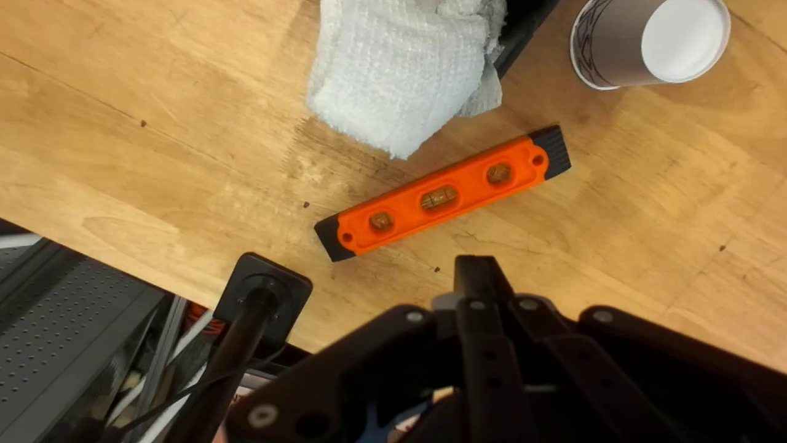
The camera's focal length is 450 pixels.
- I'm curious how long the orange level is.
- about 22.8cm
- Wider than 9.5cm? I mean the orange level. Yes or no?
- no
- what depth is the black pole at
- about 36.7cm
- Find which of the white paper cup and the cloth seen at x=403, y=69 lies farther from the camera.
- the white paper cup
